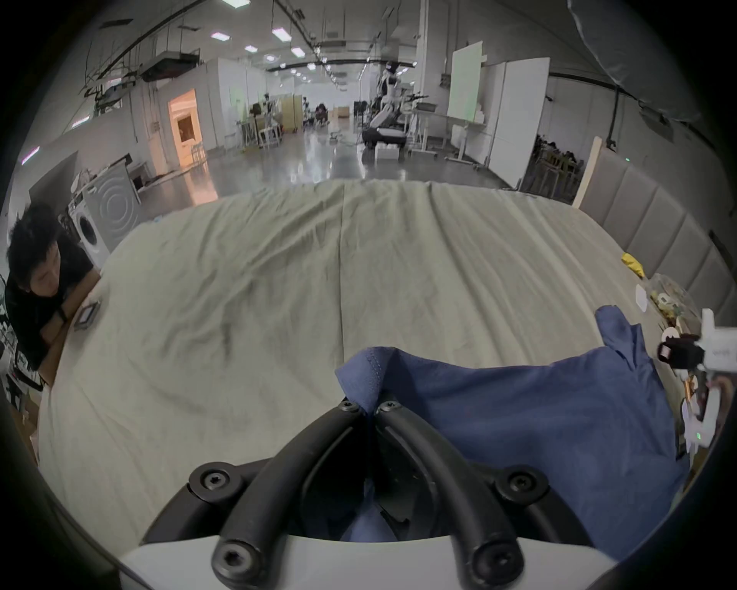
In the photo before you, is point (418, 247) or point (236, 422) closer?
point (236, 422)

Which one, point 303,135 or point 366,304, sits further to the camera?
point 303,135

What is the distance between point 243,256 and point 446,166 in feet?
10.465

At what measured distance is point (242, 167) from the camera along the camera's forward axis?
2.896 meters

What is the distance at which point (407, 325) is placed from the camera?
0.256m

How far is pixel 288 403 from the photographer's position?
0.189 metres

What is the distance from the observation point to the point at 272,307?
269mm

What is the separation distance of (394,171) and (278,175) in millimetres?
1460

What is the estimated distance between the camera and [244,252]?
34.9 cm

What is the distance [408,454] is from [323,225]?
1.341 feet

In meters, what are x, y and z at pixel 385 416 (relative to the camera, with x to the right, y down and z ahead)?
(0.007, 0.049, 0.081)

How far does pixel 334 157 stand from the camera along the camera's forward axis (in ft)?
9.295

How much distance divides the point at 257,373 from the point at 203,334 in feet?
0.353

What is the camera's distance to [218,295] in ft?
0.913

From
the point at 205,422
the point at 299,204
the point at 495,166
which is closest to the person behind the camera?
the point at 205,422

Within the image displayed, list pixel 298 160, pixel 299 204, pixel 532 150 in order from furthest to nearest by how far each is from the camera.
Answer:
pixel 298 160
pixel 532 150
pixel 299 204

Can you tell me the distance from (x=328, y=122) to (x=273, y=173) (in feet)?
13.184

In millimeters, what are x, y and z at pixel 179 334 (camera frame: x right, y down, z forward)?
(-266, 54, 229)

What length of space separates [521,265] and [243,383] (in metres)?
0.475

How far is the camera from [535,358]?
0.221 metres

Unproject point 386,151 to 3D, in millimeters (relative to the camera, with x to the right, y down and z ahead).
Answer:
(235, -1958, 2548)

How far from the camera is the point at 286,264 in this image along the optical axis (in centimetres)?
32.8

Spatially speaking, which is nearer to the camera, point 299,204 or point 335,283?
point 335,283
